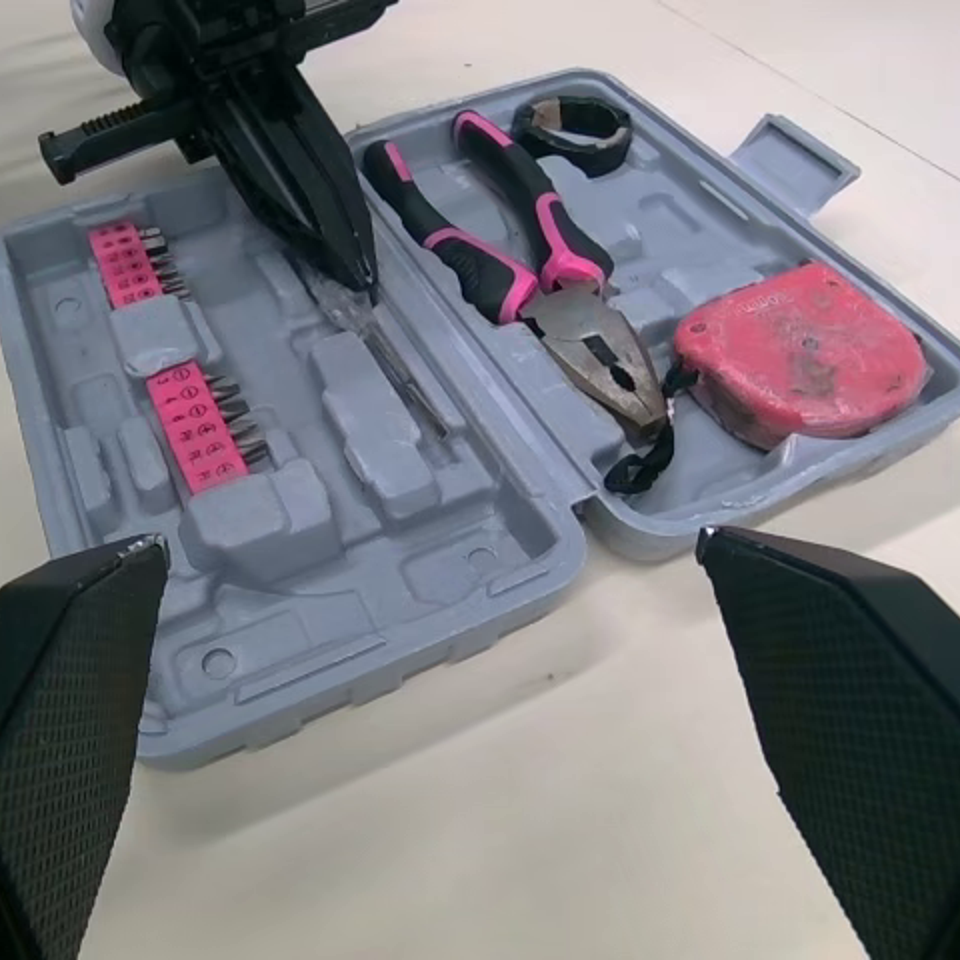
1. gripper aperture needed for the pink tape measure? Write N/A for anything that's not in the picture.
approx. 6.3 centimeters
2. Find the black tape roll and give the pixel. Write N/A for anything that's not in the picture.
[577, 133]
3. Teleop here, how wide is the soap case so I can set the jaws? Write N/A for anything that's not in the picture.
N/A
